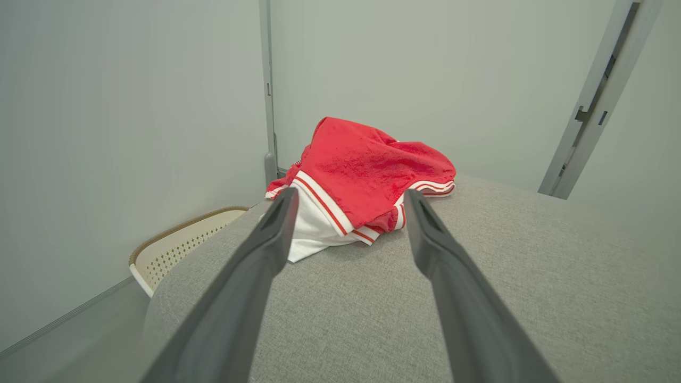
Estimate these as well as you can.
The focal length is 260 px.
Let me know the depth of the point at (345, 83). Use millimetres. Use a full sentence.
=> The camera is separated from the point at (345, 83) by 879 millimetres.
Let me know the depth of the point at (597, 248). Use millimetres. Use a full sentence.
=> The camera is separated from the point at (597, 248) by 324 millimetres.
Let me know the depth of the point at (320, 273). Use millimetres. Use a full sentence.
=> The camera is separated from the point at (320, 273) by 277 millimetres.
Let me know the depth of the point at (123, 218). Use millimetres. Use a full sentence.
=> The camera is separated from the point at (123, 218) by 536 millimetres.
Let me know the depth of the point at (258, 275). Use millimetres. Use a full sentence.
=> The camera is separated from the point at (258, 275) by 70 millimetres.
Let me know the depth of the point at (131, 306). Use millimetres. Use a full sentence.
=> The camera is separated from the point at (131, 306) by 596 millimetres.
